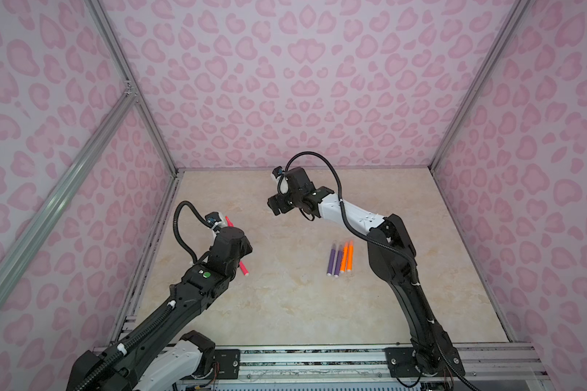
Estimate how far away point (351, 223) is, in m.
0.662
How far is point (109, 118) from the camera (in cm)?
82.5
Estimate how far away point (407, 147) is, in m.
1.189
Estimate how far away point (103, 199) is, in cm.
83.3
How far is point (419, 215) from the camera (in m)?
1.072
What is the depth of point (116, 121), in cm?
82.3
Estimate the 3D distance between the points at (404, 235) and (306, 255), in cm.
42.5
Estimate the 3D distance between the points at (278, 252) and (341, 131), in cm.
54.9
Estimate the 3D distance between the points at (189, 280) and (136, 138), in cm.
67.8
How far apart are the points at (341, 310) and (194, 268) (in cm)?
49.1
